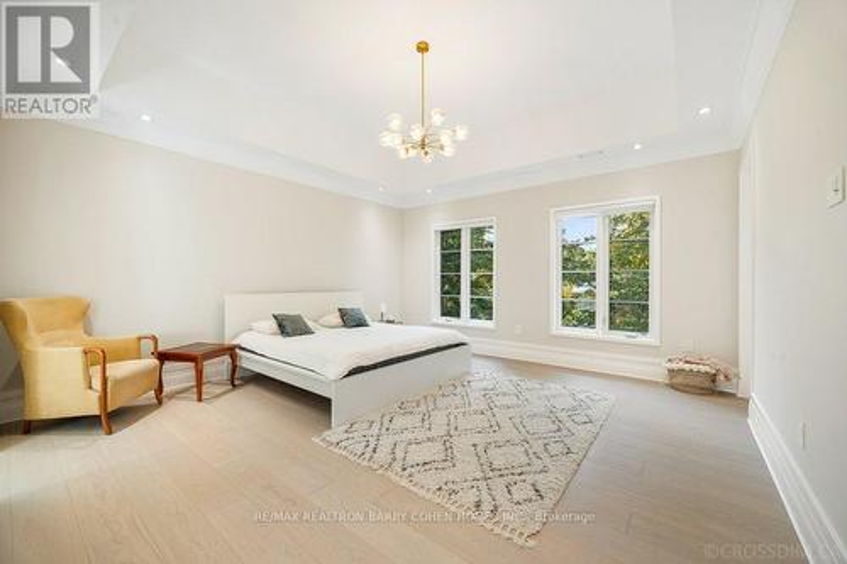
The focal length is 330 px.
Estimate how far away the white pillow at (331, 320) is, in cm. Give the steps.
Opposite edges: (317, 322), (342, 322)
Real size ~ 35.0 cm
Size in pixels = 342 - 317 = 25 px
Depth = focal length * real size / size in pixels = 330 * 35.0 / 25 = 462.0 cm
